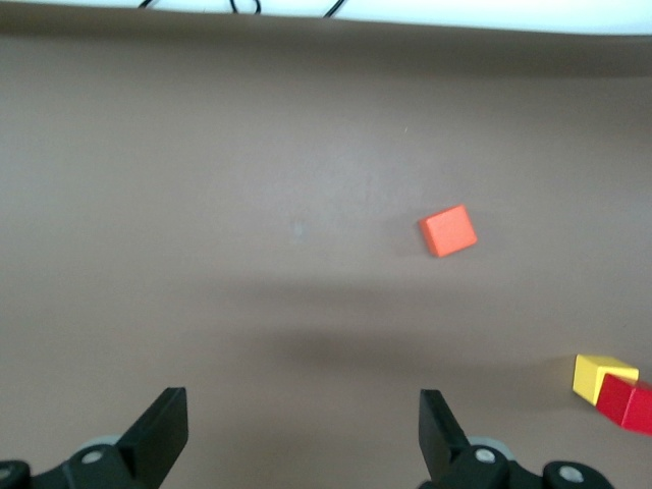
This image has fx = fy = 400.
Does this frame include the yellow cube? Return JSON.
Answer: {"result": true}
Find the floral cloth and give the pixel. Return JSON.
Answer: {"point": null}
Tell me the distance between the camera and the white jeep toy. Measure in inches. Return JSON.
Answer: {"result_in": null}
Now find how far point <198, 383> is from point <628, 383>. Measure in inches. Return JSON.
Answer: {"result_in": 21.2}
